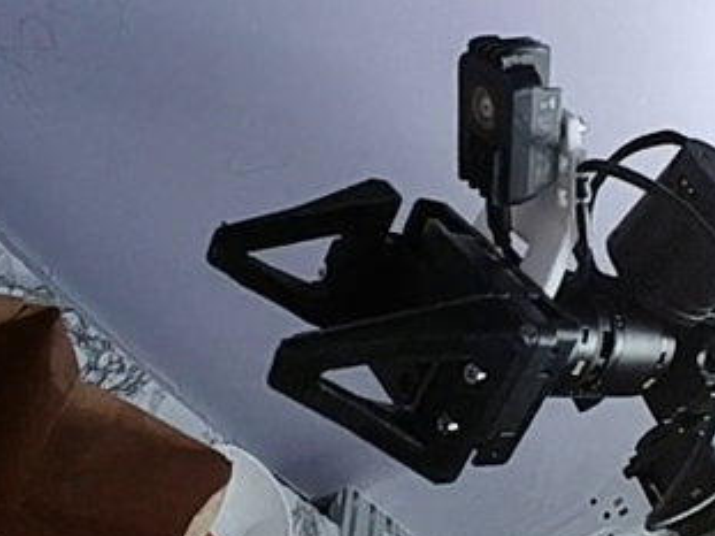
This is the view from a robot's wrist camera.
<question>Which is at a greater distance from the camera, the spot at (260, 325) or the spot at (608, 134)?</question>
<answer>spot at (260, 325)</answer>
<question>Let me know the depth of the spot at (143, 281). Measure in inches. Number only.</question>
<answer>31.1</answer>
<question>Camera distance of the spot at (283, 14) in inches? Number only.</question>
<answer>25.8</answer>
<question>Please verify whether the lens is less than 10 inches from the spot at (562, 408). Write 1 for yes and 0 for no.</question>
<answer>0</answer>
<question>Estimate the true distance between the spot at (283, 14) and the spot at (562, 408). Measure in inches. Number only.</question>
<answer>19.7</answer>
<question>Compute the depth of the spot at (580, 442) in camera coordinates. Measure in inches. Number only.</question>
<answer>33.0</answer>
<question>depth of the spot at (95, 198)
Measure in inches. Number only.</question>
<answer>29.6</answer>
